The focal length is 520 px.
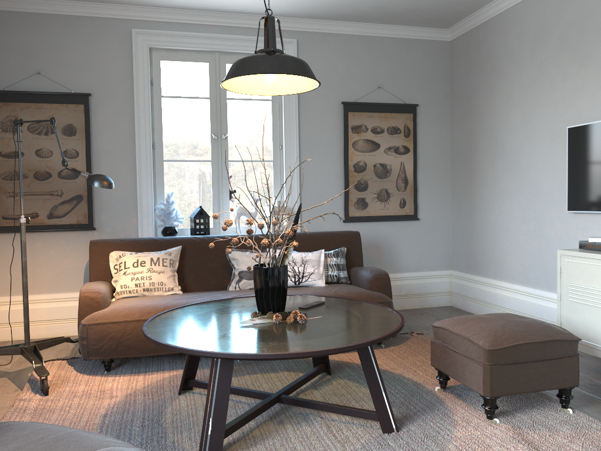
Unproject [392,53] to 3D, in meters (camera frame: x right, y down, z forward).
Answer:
(0.89, -1.64, 5.04)

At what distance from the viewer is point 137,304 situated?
3353 mm

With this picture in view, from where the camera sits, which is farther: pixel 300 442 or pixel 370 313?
pixel 370 313

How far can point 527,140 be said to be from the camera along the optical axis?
4152mm

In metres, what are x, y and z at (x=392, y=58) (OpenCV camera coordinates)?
(0.90, -1.59, 5.04)

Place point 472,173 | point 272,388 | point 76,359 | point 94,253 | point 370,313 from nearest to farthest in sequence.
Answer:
point 370,313 → point 272,388 → point 76,359 → point 94,253 → point 472,173

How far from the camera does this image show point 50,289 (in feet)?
14.2

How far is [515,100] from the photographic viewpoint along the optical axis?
169 inches

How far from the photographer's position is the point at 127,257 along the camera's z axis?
375 cm

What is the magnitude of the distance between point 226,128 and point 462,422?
3189mm

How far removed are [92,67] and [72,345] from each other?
2270 mm

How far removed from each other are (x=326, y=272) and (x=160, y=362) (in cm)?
138

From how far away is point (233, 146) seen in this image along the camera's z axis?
15.5ft

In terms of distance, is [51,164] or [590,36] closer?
[590,36]

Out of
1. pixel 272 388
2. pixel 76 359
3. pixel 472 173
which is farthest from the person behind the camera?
pixel 472 173

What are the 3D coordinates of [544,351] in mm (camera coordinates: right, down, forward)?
(1163, 615, 2475)

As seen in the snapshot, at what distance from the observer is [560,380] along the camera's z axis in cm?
251

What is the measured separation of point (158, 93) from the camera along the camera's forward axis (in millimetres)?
4527

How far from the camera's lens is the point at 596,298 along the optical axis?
9.50 feet

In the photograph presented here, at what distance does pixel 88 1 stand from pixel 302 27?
183cm

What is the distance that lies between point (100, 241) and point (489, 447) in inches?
116

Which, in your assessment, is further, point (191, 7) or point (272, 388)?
point (191, 7)

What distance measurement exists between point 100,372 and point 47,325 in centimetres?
130
